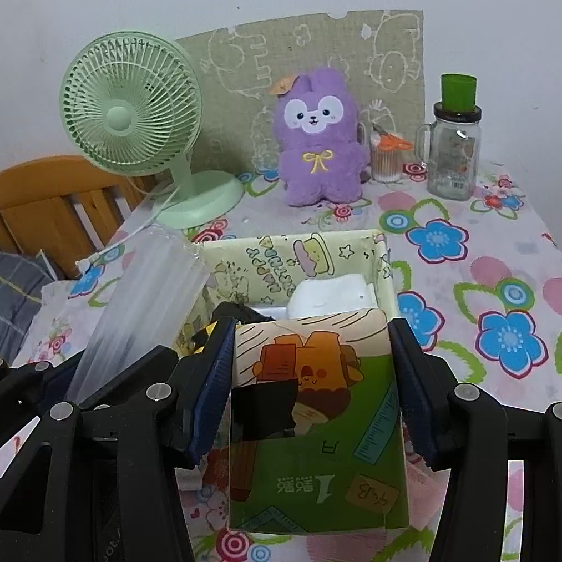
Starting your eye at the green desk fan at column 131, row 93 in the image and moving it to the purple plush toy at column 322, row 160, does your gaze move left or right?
Right
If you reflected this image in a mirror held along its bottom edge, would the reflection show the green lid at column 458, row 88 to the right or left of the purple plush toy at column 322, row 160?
Right
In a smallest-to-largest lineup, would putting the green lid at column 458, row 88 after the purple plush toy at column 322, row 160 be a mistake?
Yes
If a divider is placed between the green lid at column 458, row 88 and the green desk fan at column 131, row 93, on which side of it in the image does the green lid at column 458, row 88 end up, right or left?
Right
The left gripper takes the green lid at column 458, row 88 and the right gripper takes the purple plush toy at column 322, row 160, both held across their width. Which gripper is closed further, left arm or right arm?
Left arm
